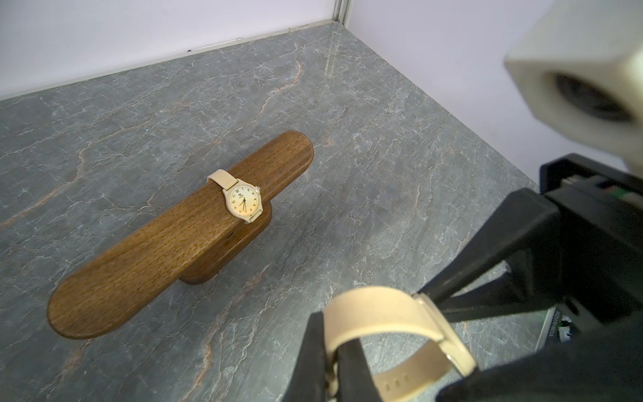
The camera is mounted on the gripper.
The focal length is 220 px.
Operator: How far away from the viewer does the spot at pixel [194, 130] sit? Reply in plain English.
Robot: It's roughly 0.352 metres from the lens.
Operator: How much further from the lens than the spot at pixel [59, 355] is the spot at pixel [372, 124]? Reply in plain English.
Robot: That's about 0.240 metres.
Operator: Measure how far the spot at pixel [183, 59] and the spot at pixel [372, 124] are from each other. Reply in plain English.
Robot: Straight line: 0.378 metres.
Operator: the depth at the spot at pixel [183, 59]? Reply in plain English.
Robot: The depth is 0.425 metres.
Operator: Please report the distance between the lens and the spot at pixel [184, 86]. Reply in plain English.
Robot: Depth: 0.393 metres.
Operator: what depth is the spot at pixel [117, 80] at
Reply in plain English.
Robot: The camera is 0.368 metres from the spot at pixel [117, 80].
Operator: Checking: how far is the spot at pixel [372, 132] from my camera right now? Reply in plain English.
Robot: It's 0.433 metres away.
